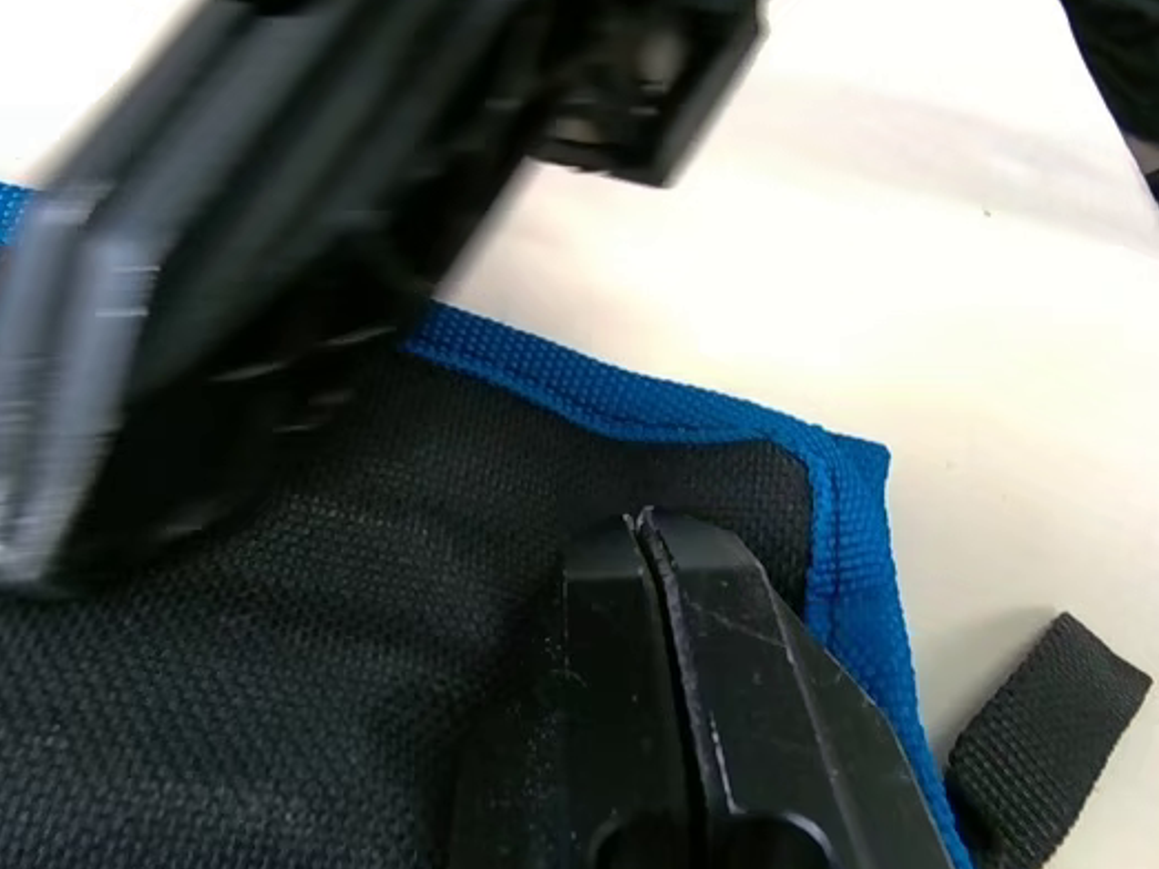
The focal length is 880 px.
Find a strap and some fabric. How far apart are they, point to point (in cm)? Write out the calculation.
Strap: pixel (1031, 757), depth ≈ 9.8 cm
Fabric: pixel (185, 774), depth ≈ 7.0 cm
Gap in the image plane ≈ 8.5 cm
Depth gap = 9.8 - 7.0 = 2.8 cm
Distance = √(gap in the image plane² + depth gap²) = √(8.5² + 2.8²) = 8.9 cm
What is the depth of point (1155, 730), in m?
0.109
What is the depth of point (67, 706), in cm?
7.1
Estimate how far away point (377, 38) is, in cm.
7.4
